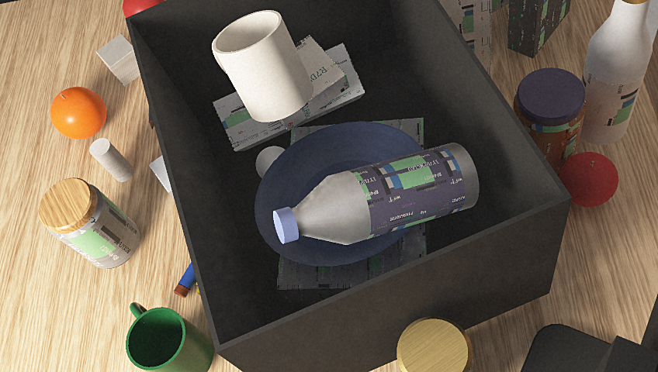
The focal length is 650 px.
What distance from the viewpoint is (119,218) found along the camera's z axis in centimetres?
77.9

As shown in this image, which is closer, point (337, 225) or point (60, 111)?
point (337, 225)

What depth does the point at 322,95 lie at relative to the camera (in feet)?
2.339

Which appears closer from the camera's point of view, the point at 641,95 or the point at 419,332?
the point at 419,332

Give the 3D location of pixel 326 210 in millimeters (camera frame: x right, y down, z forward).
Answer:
(-2, 21, 551)

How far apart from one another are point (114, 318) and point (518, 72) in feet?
1.938

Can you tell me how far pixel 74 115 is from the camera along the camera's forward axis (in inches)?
34.51

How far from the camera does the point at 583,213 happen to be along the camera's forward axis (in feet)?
2.364

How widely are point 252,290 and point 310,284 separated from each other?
0.084 m

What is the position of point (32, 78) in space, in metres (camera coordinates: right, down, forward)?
(-0.468, -0.169, 1.018)

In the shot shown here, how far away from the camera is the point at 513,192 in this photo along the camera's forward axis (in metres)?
0.638

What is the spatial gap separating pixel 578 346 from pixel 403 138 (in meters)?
0.275

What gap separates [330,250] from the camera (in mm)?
642

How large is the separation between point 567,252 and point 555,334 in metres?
0.097

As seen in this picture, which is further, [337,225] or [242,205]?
[242,205]

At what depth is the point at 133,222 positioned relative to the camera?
82.3 centimetres

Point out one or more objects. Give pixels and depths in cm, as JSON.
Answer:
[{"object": "mug", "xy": [264, 66], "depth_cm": 62.4}, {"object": "cylinder", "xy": [112, 160], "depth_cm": 83.8}, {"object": "jar", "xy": [552, 112], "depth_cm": 65.5}]

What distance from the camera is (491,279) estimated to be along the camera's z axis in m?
0.586
